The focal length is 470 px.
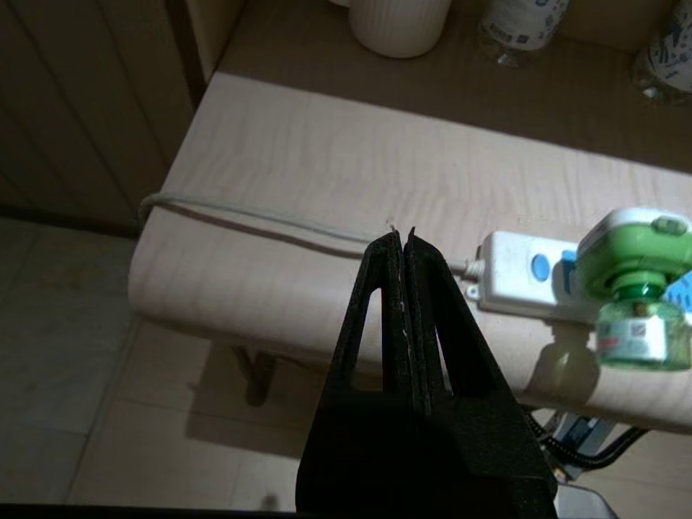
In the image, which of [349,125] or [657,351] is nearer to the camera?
[657,351]

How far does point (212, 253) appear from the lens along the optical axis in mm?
293

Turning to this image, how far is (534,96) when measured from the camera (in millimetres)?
356

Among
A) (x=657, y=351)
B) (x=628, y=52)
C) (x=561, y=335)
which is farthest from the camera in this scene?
(x=628, y=52)

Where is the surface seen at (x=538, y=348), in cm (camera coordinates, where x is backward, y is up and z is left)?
(-28.0, -5.5, -11.9)

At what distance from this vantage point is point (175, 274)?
28.6cm

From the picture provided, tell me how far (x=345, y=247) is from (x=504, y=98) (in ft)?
0.585

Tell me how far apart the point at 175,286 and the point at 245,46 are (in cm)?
20.0

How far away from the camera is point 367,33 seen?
0.366 m

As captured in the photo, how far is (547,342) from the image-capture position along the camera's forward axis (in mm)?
282

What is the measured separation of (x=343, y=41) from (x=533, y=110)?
15.9cm

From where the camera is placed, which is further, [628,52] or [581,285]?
[628,52]

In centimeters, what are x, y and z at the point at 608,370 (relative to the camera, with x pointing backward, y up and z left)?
(-27.8, -6.9, -16.4)

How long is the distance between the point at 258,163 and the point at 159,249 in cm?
8.6

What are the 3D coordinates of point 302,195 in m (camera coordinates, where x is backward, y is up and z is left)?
(-0.312, 0.043, 0.029)

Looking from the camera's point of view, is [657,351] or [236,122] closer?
[657,351]

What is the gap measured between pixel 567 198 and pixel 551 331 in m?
0.100

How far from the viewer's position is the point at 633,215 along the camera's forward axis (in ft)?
0.721

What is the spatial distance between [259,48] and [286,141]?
93 mm

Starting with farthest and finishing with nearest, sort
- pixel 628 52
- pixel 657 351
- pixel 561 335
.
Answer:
pixel 628 52 → pixel 561 335 → pixel 657 351

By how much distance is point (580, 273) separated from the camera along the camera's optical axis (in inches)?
9.80

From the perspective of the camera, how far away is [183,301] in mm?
288

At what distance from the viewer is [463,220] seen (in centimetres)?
31.0
